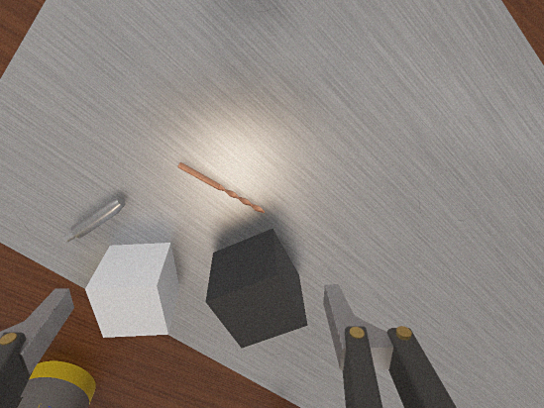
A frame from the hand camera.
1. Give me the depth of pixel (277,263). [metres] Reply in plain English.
Measured from the camera, pixel (277,263) is 0.221 metres away.
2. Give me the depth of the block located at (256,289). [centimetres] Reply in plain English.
The camera sees the block located at (256,289) at a depth of 21.3 centimetres.
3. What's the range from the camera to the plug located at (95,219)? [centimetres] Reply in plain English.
The estimated depth of the plug located at (95,219) from the camera is 22.7 centimetres.
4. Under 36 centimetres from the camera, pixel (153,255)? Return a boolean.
True
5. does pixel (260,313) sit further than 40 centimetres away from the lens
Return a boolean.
False
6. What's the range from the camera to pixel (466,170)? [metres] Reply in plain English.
Relative to the camera, pixel (466,170) sits at a depth of 0.233 metres.
